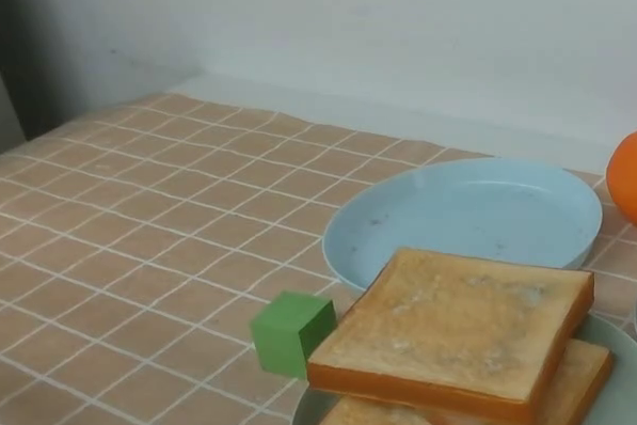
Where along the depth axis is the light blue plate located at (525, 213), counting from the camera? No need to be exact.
Around 67 centimetres

